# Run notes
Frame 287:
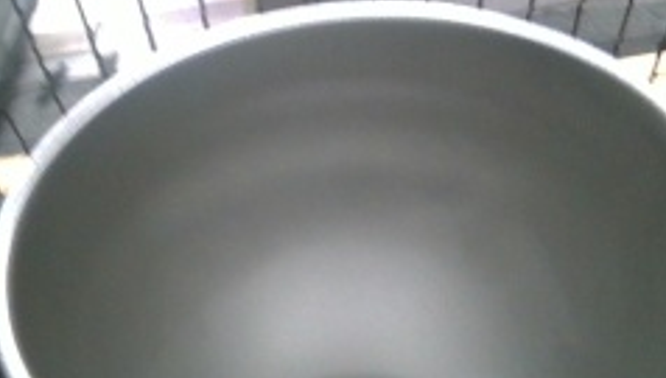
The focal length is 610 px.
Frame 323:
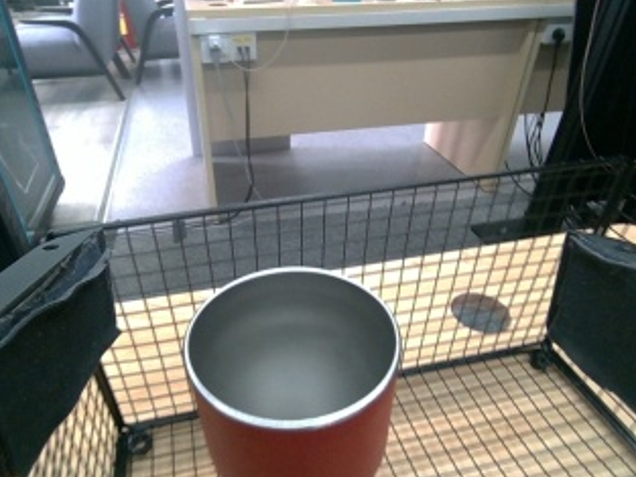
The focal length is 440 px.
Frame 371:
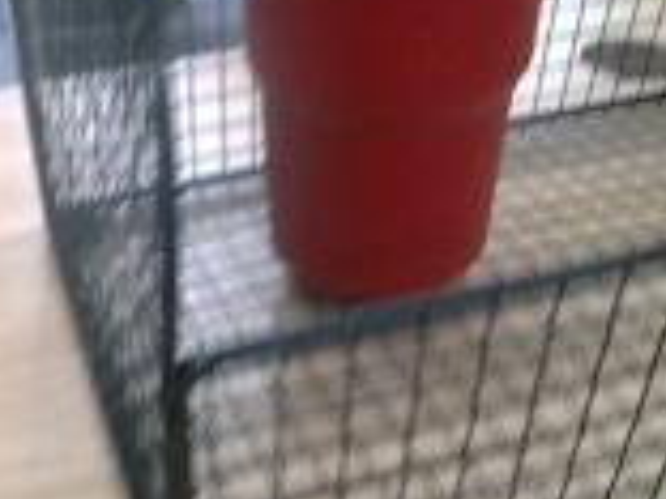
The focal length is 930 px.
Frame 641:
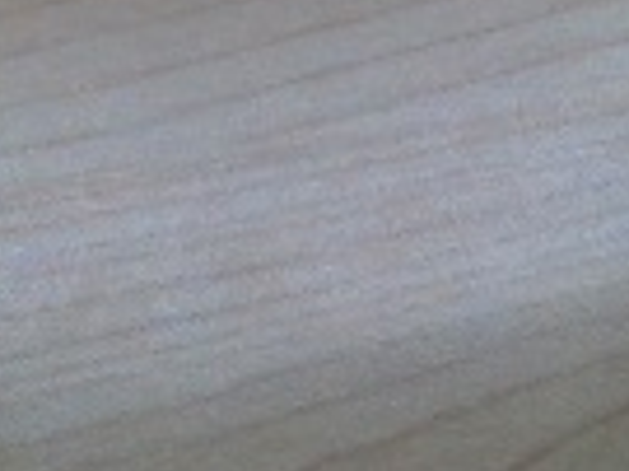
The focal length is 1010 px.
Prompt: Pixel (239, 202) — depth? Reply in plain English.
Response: That's 10.2 centimetres.

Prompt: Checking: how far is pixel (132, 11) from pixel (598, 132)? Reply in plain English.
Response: I'd say 5.1 centimetres.

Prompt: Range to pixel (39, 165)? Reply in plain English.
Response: 10.2 centimetres.

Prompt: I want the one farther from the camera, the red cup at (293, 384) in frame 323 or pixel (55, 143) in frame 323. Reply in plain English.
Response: My answer is pixel (55, 143) in frame 323.

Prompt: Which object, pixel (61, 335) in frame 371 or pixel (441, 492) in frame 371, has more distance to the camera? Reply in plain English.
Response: Farther: pixel (61, 335) in frame 371

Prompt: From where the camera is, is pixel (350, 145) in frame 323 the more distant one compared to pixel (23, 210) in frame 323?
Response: yes

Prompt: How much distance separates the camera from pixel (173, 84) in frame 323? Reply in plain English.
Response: Maybe 311.8 centimetres.

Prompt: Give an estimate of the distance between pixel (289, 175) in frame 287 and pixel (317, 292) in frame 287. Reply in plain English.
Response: They're about 2.2 centimetres apart.

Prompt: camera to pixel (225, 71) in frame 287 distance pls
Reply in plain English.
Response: That's 9.0 centimetres.

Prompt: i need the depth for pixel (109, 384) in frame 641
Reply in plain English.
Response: 9.6 centimetres, roughly.

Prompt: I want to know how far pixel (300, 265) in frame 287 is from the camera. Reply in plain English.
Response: Maybe 10.7 centimetres.

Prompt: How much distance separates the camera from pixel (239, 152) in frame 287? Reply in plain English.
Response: Approximately 9.7 centimetres.

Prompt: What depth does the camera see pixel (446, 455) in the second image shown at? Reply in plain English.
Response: That's 28.3 centimetres.

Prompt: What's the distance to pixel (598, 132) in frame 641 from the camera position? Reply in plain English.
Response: The camera is 10.7 centimetres from pixel (598, 132) in frame 641.

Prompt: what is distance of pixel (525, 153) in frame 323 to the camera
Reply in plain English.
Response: About 202.1 centimetres from the camera.

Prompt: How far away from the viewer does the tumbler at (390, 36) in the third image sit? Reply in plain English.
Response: I'd say 24.7 centimetres.

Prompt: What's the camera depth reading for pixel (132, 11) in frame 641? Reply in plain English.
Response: Maybe 10.8 centimetres.

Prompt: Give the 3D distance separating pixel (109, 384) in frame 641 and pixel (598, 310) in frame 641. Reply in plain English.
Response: roughly 4.7 centimetres

